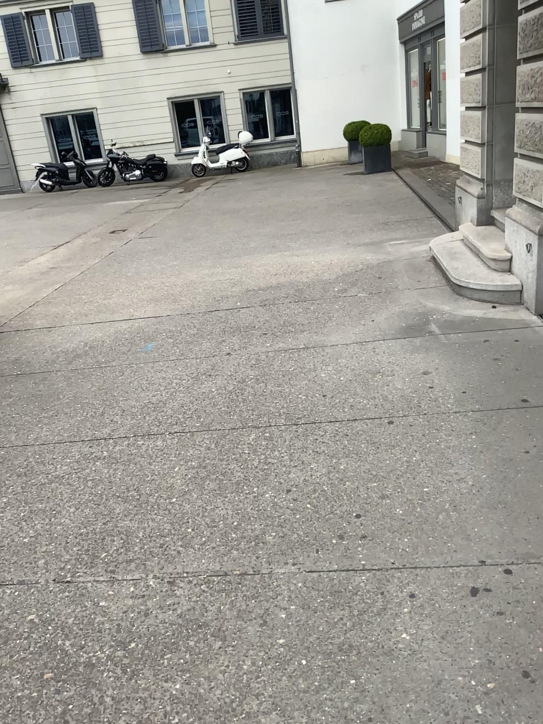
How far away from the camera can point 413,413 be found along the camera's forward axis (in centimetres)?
314

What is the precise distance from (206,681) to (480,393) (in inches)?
82.4

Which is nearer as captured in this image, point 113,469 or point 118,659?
point 118,659

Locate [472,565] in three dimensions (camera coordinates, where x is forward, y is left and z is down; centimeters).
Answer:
(210, -71, 74)

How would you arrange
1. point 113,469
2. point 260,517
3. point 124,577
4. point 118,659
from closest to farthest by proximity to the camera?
point 118,659, point 124,577, point 260,517, point 113,469

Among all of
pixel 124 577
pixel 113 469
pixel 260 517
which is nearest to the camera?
pixel 124 577

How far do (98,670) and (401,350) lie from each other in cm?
264

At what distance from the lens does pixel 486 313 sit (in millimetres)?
4332

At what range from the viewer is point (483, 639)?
182 cm

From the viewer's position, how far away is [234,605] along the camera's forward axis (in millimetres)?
2082

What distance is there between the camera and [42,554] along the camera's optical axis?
2.48m

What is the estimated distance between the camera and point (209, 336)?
15.2 feet

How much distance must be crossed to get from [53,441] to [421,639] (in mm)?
2312

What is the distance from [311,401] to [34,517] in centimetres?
155

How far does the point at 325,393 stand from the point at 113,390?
1.42 metres

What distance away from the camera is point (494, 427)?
2908mm

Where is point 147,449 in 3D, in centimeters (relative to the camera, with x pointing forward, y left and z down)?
(316, 65, 50)

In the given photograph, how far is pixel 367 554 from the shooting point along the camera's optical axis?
2.23m

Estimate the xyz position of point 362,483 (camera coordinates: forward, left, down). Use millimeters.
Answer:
(2643, -404, 570)

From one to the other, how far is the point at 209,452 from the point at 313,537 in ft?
2.89

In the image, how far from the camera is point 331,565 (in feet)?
7.21
